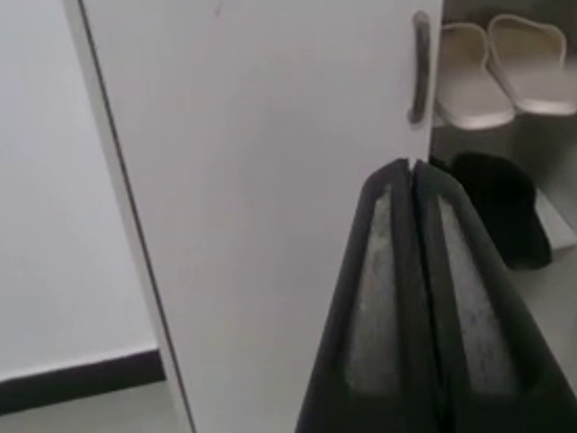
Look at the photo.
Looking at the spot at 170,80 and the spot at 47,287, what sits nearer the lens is the spot at 170,80.
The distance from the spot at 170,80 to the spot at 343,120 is 0.133 metres.
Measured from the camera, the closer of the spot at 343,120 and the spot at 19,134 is the spot at 343,120.
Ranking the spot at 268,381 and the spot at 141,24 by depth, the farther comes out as the spot at 268,381.
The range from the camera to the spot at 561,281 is 0.876 metres.
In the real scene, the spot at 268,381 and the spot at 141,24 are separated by 0.405 metres, point to point.
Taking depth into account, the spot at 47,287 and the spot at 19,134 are 0.240 metres apart.
